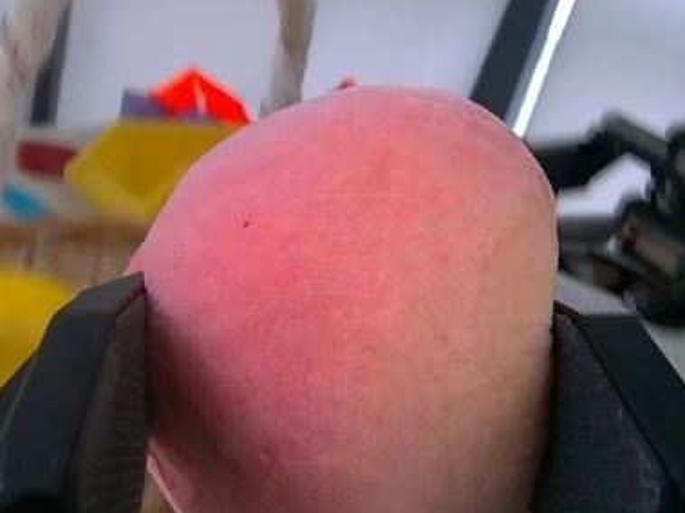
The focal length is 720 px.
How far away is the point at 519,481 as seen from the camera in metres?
0.085

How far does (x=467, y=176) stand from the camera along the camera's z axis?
0.087 m

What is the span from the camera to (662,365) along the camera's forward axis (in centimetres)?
7.6

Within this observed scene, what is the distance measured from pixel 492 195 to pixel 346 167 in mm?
18

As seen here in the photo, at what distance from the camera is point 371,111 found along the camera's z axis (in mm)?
93

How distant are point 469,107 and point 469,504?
0.052 meters

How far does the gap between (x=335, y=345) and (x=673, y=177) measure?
0.230 metres

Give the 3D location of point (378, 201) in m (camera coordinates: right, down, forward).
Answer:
(0.004, -0.006, 0.083)

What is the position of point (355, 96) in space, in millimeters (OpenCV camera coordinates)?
(2, -22, 97)

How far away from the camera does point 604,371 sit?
7.4 centimetres

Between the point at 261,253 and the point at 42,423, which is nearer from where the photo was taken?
the point at 42,423

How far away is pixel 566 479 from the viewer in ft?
0.263

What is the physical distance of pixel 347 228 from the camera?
0.270 ft

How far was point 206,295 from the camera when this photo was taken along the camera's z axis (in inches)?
3.35

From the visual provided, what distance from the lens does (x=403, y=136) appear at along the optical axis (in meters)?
0.089

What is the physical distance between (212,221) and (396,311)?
2.6 cm

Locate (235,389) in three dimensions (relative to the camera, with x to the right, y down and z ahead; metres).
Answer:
(-0.012, 0.015, 0.082)

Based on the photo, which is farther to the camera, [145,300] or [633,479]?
[145,300]

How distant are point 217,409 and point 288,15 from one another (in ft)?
0.668

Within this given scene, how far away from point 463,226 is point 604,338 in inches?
0.75
